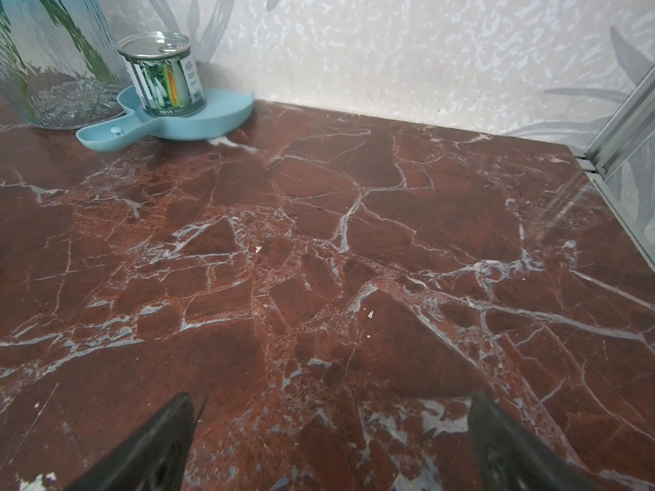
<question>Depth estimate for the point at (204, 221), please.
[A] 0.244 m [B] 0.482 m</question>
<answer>A</answer>
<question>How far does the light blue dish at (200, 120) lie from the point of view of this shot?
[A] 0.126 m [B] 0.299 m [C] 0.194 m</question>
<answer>B</answer>
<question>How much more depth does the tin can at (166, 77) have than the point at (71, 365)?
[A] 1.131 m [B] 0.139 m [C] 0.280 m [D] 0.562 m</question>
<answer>B</answer>
